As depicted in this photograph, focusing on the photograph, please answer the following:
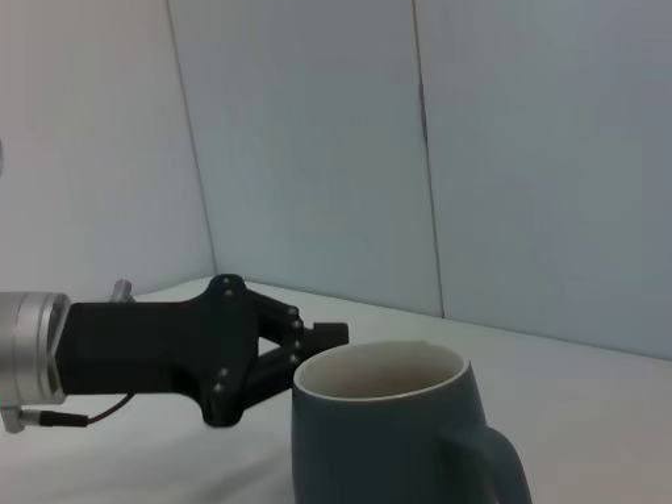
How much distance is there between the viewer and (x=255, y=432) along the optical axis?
0.533 metres

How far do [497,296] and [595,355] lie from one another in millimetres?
105

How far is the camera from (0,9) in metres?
0.895

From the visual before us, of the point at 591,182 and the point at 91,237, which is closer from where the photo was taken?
the point at 591,182

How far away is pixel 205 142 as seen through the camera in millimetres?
1015

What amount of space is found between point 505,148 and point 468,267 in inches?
4.49

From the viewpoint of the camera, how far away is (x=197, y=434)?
54.4 cm

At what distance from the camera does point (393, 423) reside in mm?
338

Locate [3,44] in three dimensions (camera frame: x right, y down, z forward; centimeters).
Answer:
(-37.4, -23.3, 90.0)

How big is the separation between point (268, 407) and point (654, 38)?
1.173ft

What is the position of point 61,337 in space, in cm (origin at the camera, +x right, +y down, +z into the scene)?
(-14.1, 4.4, 40.7)

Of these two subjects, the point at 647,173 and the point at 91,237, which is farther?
the point at 91,237

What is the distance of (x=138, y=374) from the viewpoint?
0.403 m

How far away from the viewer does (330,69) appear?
78.9cm

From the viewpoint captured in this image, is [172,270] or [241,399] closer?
[241,399]

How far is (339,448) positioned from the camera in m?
0.347

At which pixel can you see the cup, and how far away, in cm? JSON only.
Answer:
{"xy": [400, 473], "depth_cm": 34.1}

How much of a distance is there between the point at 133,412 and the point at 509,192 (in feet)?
1.119
